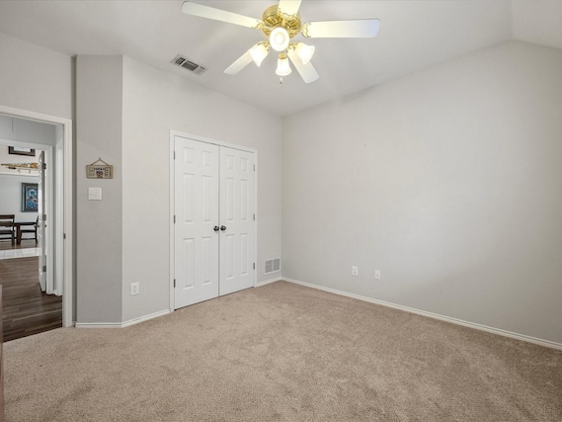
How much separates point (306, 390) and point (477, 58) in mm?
3280

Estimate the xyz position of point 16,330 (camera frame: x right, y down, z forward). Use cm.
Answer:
(-257, 116, 258)

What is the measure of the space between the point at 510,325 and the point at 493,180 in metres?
1.34

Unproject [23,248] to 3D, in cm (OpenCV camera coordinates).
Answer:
(-733, 106, 756)

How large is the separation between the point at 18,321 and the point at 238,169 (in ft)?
9.63

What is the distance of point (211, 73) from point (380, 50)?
1796 mm

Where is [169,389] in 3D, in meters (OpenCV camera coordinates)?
(-0.73, 1.17, 1.74)

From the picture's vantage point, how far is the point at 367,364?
203 cm

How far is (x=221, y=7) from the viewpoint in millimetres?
2024

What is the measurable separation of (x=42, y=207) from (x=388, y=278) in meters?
4.95

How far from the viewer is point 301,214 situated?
4114 millimetres

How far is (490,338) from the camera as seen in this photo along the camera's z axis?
7.90ft

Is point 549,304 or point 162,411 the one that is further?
point 549,304

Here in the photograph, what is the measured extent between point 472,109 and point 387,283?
6.73 ft

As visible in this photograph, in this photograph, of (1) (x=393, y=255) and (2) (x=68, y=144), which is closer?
(2) (x=68, y=144)

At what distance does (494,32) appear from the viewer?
230 centimetres

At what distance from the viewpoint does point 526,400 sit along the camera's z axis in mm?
1644

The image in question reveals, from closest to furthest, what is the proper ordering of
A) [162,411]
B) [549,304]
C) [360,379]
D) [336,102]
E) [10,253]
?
1. [162,411]
2. [360,379]
3. [549,304]
4. [336,102]
5. [10,253]

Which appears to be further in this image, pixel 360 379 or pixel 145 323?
pixel 145 323

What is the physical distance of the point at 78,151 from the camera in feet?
8.60

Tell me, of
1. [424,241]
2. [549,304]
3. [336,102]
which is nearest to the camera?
[549,304]

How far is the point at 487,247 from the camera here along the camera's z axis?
254cm

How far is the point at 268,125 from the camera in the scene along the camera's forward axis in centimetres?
419
